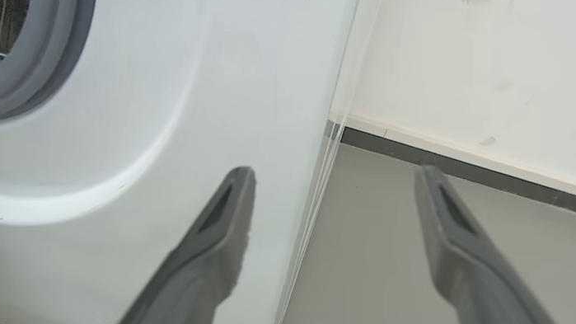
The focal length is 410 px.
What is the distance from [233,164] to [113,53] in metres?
0.09

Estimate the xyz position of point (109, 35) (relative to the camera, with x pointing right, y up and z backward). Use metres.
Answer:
(-0.097, 0.070, -0.230)

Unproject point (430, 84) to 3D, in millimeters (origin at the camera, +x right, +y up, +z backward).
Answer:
(284, 156, -785)

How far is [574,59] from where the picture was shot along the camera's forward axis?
2.201 feet

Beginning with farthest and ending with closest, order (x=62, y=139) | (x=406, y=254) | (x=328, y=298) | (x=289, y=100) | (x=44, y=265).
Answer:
(x=406, y=254) → (x=328, y=298) → (x=44, y=265) → (x=62, y=139) → (x=289, y=100)

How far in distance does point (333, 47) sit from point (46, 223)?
0.27 meters

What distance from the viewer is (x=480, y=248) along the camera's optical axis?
80mm

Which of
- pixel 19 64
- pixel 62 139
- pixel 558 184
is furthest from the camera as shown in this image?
pixel 558 184

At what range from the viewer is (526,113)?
2.469 feet

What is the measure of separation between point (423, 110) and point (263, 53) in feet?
2.30

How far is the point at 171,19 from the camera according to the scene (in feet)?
0.69

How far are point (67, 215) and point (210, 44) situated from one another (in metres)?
0.19

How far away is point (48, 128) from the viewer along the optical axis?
0.29m

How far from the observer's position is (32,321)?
0.45m

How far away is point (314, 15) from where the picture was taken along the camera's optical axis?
0.17 metres

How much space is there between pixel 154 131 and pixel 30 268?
0.22 m

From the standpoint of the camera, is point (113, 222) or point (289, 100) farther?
point (113, 222)

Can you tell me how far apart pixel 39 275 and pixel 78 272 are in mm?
50

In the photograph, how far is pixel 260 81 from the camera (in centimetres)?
19.5

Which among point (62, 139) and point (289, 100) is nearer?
point (289, 100)

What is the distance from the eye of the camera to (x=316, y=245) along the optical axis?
68.6 centimetres

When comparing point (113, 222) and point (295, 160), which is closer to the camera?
point (295, 160)

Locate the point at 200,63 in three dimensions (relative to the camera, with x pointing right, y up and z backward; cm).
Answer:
(-4.2, 4.8, -20.1)
